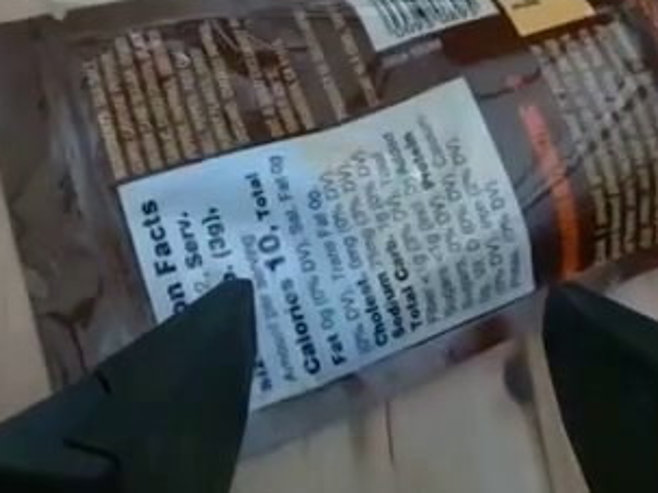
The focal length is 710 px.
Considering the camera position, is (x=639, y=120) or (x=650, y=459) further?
(x=639, y=120)

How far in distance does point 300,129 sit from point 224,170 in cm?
1.4

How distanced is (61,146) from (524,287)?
0.077 m

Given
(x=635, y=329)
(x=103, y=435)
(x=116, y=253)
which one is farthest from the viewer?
(x=116, y=253)

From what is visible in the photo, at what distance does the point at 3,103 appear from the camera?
112 millimetres

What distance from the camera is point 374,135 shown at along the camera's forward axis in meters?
0.113

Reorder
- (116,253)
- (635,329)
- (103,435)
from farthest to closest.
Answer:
1. (116,253)
2. (635,329)
3. (103,435)

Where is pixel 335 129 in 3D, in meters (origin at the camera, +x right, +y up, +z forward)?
(0.001, 0.019, 0.113)

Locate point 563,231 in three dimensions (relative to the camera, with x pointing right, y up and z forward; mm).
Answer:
(39, 3, 115)

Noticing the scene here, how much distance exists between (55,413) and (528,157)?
0.081m

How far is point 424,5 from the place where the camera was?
0.123 m

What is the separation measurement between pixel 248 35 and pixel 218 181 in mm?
28

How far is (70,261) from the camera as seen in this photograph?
0.350ft

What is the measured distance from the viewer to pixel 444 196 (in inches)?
4.41

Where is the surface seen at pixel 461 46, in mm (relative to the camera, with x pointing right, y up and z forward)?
(23, 35, 119)

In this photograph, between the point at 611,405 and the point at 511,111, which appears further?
the point at 511,111

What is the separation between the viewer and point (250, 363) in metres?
0.098

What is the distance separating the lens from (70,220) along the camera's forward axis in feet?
0.353

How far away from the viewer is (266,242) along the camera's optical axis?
0.352 feet

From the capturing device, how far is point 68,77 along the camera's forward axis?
0.370 ft

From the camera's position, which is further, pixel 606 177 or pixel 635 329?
pixel 606 177
